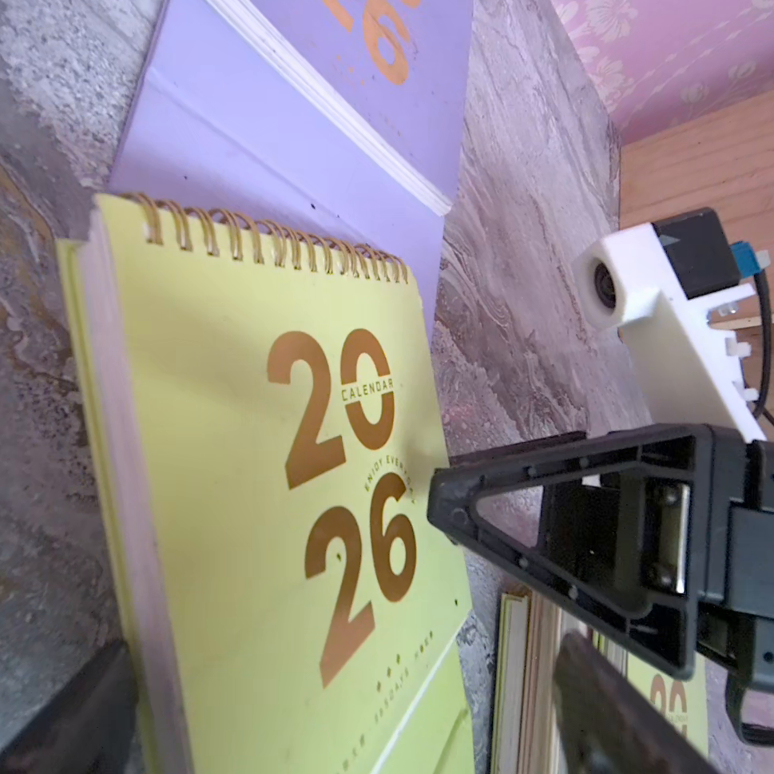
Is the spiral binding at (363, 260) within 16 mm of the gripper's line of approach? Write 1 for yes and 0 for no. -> 0
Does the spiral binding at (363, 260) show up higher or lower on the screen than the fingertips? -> higher
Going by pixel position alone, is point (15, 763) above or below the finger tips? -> below
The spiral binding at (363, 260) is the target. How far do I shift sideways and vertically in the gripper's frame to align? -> right by 5 mm and up by 30 mm
